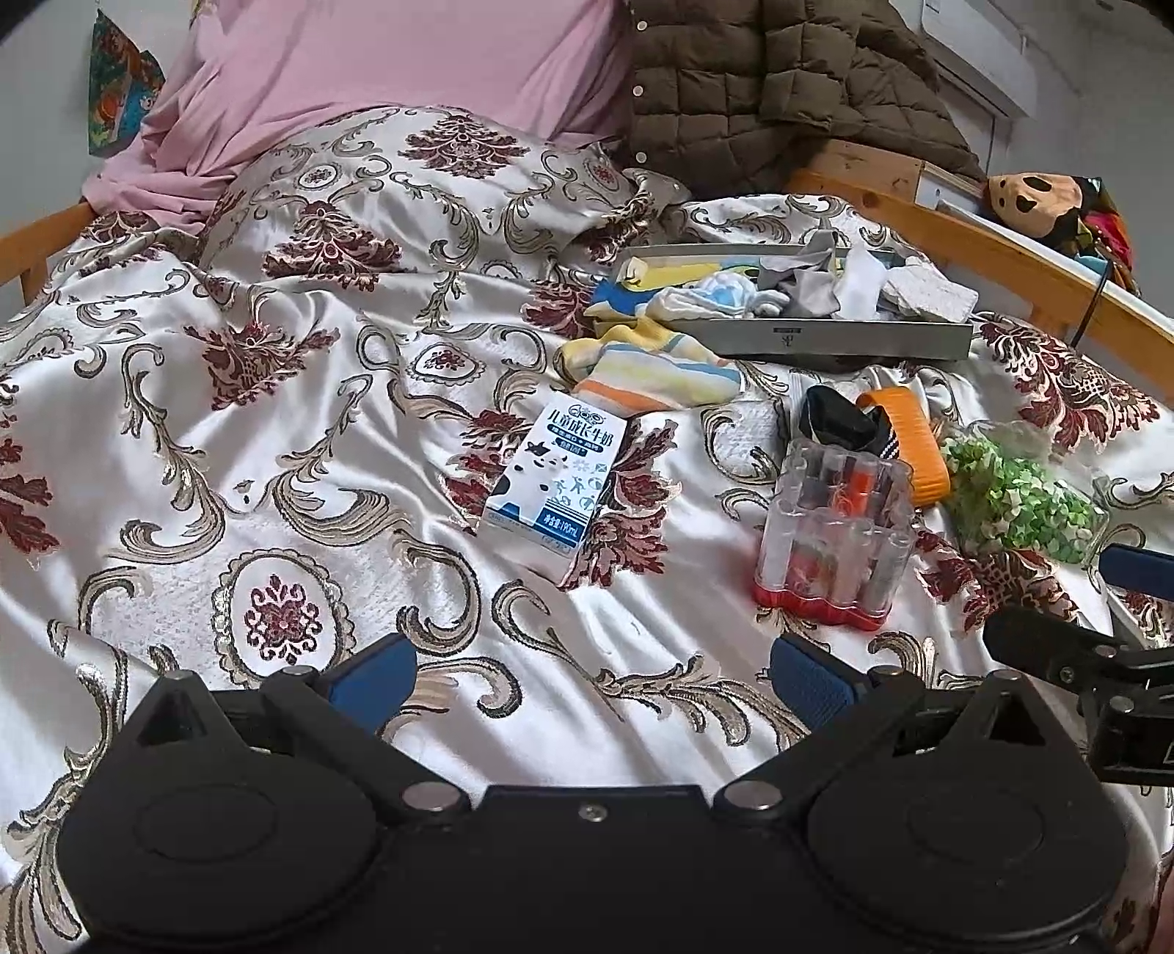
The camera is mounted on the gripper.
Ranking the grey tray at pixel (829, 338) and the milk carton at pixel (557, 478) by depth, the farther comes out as the grey tray.
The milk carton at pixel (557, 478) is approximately 5.4cm in width.
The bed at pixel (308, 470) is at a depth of 29.0cm.
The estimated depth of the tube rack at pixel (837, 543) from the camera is 24.5cm.
